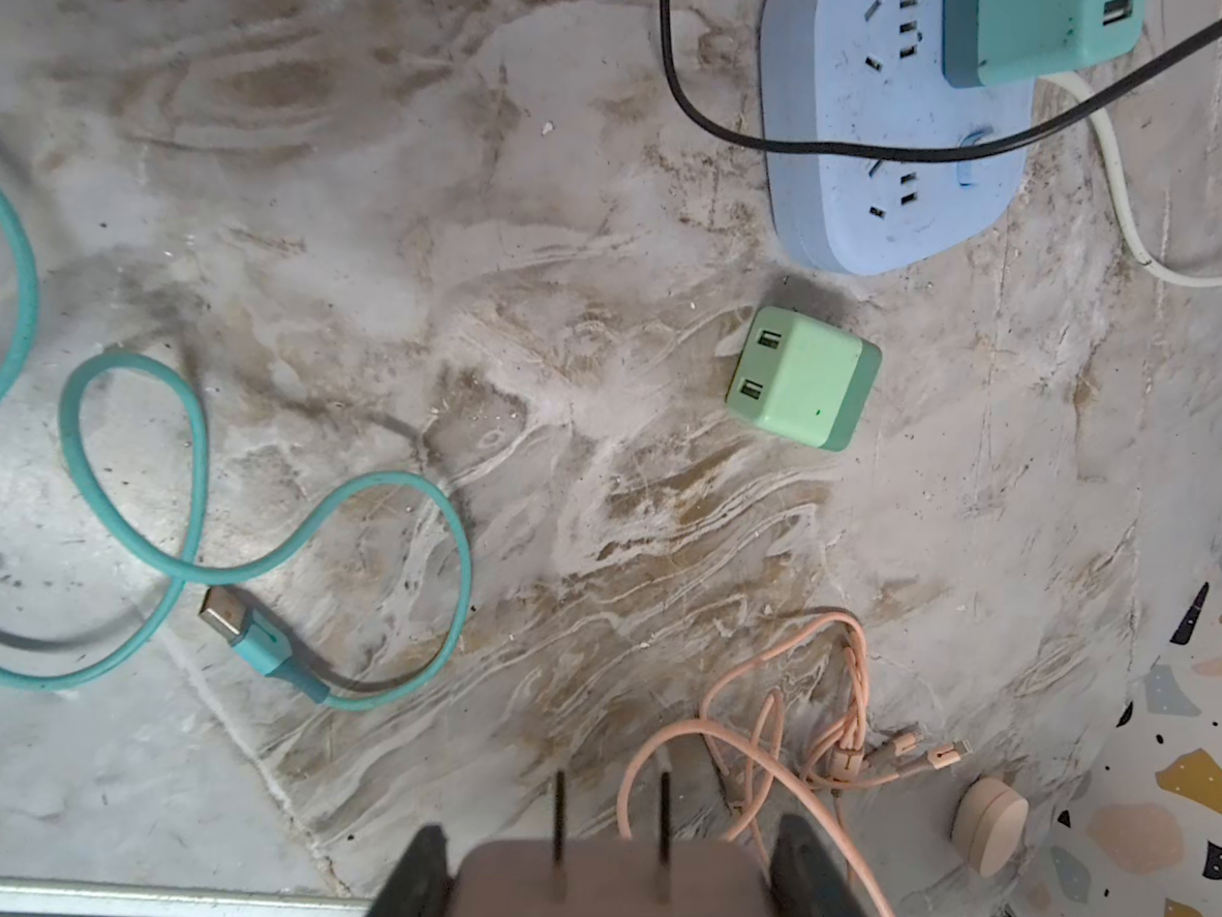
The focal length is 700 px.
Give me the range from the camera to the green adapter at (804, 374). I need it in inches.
9.8 inches, roughly.
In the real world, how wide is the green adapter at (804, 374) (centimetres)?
roughly 4.9 centimetres
